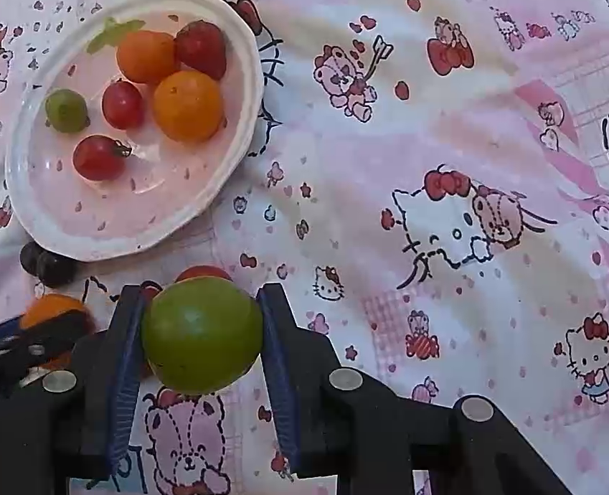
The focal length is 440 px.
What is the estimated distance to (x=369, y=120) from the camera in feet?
0.75

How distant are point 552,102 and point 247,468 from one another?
0.23 metres

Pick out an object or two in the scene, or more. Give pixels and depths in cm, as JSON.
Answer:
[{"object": "plate", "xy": [20, 168], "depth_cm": 26.2}, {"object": "green fruit", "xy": [201, 335], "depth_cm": 10.3}]

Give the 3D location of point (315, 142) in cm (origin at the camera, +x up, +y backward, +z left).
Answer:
(5.3, -22.2, -0.7)

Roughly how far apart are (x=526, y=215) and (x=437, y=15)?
118mm

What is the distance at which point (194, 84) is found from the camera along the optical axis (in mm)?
231

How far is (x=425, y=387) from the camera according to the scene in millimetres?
182

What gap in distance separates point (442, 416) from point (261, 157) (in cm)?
17.9

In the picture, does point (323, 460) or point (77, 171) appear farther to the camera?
point (77, 171)

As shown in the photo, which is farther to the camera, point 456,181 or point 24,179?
point 24,179

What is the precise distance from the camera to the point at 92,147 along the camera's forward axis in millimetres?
248

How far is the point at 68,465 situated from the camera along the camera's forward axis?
0.199 feet

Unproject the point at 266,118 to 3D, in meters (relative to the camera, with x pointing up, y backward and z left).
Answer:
(0.073, -0.244, 0.021)

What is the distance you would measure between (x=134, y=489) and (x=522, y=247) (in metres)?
0.22

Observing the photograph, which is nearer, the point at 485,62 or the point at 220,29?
the point at 485,62

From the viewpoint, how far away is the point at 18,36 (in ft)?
1.00

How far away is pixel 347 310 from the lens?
8.10 inches

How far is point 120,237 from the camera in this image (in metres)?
0.24
